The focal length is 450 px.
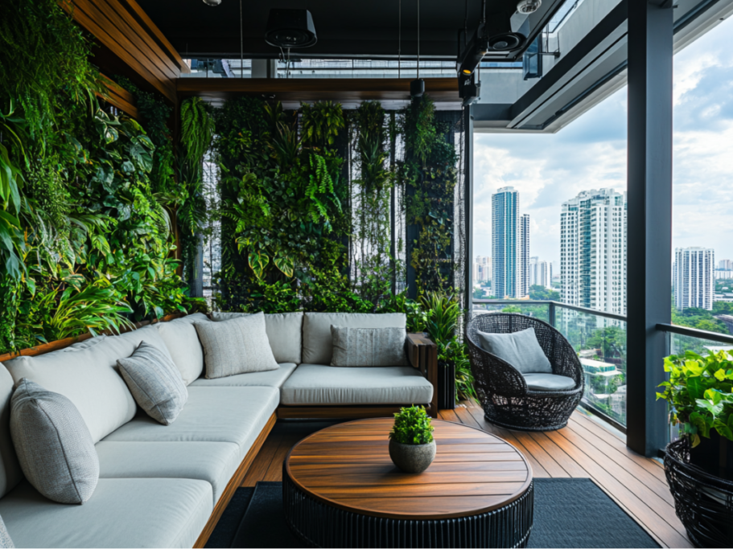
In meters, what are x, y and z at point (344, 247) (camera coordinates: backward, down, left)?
(-4.51, -0.28, 0.22)

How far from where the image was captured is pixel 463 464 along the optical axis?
2033 mm

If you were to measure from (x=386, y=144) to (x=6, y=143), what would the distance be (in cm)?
320

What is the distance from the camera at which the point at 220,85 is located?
4201 mm

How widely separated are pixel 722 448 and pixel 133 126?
4100 millimetres

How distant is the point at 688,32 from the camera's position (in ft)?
10.6

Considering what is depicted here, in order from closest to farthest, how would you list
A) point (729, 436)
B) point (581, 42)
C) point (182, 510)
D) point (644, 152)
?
1. point (182, 510)
2. point (729, 436)
3. point (644, 152)
4. point (581, 42)

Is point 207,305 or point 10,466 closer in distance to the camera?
point 10,466

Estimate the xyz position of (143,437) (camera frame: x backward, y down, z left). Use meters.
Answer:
(-2.18, 0.79, 1.08)

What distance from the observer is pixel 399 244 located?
15.0 ft

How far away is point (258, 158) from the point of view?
444 centimetres

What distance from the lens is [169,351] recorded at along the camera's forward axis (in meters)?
3.08

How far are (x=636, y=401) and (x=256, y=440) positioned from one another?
252 centimetres

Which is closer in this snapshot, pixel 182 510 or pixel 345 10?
pixel 182 510

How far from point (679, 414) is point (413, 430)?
127 centimetres

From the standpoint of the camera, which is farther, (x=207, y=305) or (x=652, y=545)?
(x=207, y=305)

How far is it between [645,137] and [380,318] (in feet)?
8.04

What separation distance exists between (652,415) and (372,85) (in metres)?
3.50

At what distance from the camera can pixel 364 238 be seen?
452cm

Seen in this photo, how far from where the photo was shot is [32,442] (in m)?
1.53

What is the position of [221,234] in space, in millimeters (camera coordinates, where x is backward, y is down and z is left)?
(-4456, -401, 1439)

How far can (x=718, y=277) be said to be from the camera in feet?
9.58

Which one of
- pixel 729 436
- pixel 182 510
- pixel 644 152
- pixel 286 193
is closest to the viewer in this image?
pixel 182 510
